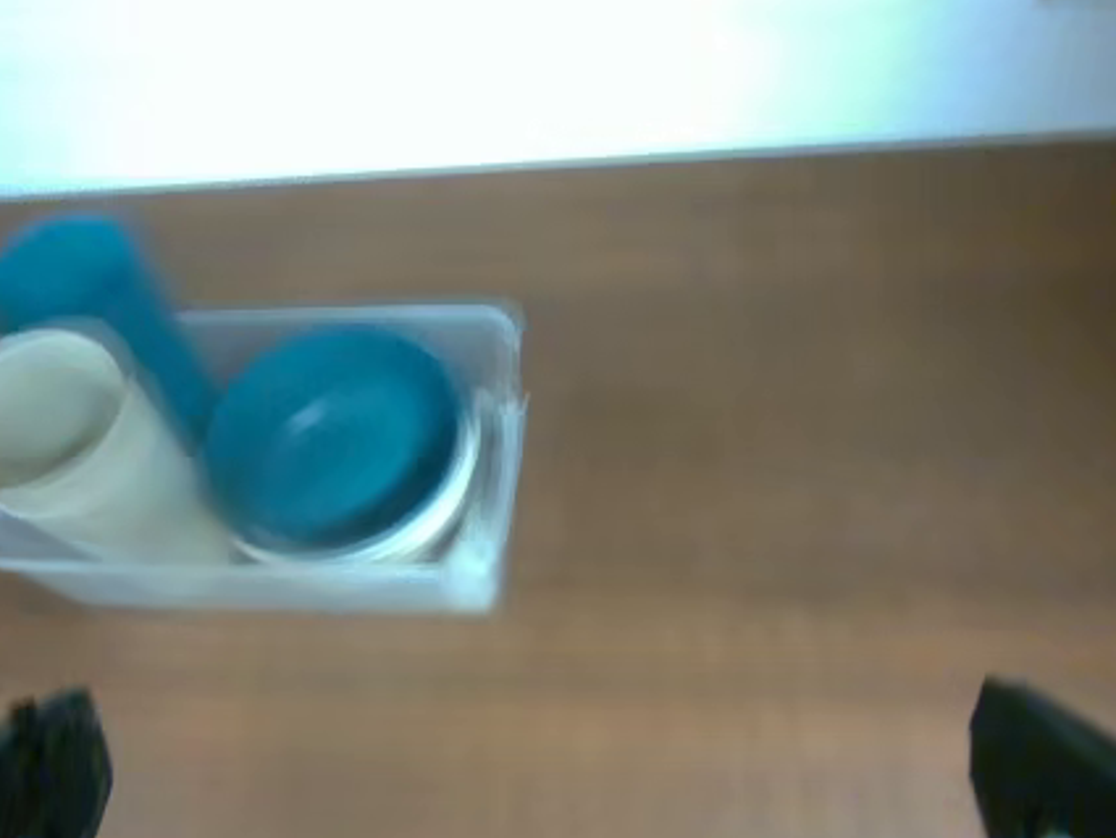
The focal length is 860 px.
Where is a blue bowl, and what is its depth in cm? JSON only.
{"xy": [332, 429], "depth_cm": 59.8}
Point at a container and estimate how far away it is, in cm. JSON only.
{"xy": [450, 581], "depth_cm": 51.1}
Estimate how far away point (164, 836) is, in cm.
49.2
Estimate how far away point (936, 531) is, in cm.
54.9
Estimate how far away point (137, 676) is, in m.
0.55
